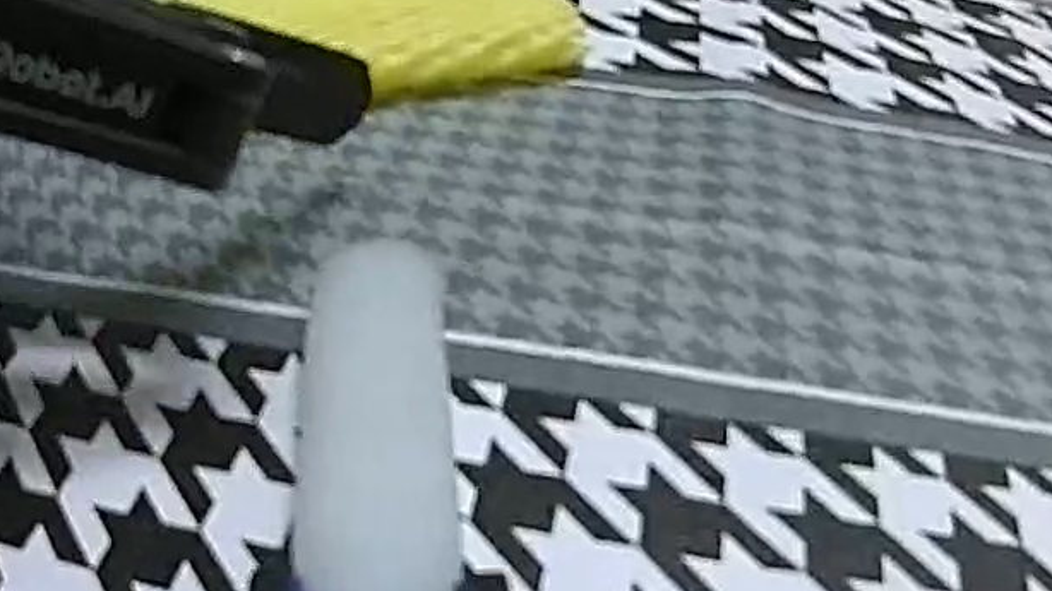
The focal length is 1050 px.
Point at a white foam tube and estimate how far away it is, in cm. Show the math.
Pixel: (377, 478)
Endpoints: (297, 565), (460, 564)
Size in the image = √((460 − 297)² + (565 − 564)²) = 163 px
True size ≈ 2.0 cm
Distance from the camera = focal length × true size ÷ size in the image = 1050 × 2.0 ÷ 163 = 12.9 cm
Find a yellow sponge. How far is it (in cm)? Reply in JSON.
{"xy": [454, 14], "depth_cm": 25.1}
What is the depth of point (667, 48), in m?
0.269
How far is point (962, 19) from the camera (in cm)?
29.2
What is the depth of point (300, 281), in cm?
19.4
